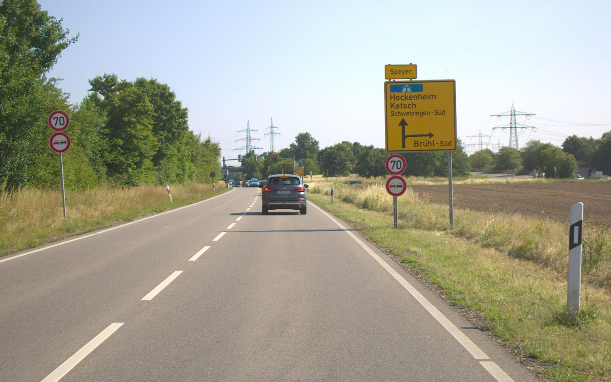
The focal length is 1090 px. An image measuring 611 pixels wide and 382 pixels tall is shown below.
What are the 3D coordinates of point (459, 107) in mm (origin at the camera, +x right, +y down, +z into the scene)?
(4375, -2225, 30633)

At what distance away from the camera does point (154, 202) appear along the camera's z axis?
162 ft

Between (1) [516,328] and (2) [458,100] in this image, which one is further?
(2) [458,100]

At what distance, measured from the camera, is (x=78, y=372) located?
27.6ft

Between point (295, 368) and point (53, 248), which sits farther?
point (53, 248)

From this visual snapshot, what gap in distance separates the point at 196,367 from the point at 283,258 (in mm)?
11107

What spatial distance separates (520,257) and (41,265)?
8.49 m

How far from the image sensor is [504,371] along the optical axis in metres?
8.43

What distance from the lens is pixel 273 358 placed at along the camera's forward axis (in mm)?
9008

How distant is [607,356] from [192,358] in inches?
135

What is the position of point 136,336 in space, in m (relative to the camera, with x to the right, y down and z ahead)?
(-1.57, 1.39, 10.21)

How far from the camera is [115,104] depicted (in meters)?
64.7

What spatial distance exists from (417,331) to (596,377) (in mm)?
2532

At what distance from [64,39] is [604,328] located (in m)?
28.4

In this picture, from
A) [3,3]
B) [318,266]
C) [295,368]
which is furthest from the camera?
[3,3]

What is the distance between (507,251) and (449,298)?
8.50 m

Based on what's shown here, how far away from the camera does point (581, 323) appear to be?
34.6 feet

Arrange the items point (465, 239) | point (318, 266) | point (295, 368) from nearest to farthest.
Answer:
point (295, 368), point (318, 266), point (465, 239)

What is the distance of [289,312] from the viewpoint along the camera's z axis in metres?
12.1

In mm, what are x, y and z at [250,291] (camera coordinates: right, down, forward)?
(-684, 1339, 14150)

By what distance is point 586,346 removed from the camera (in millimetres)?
9548

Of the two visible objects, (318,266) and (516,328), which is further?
(318,266)

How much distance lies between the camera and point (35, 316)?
11583mm
